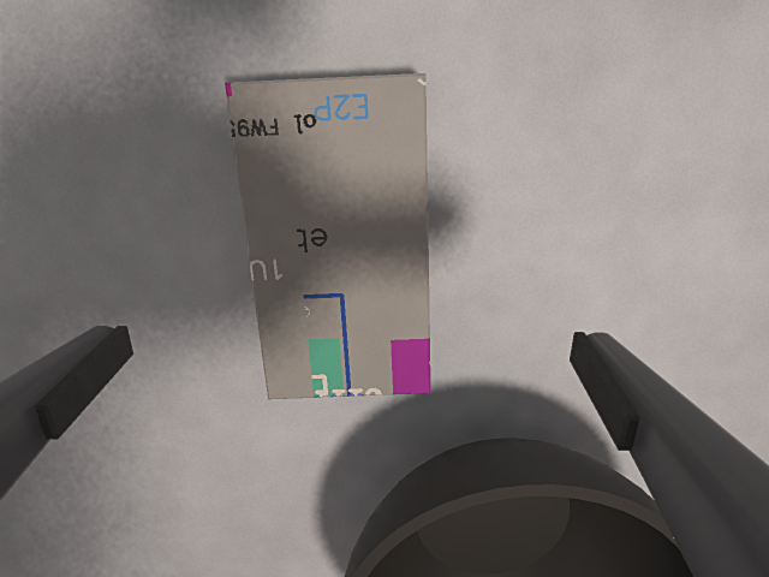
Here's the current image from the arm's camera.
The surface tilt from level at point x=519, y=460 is 80°.
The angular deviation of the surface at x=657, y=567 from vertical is 19°.
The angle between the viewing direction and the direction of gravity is 20°.
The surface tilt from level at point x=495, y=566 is 0°.
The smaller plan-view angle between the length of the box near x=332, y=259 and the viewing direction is 2°.
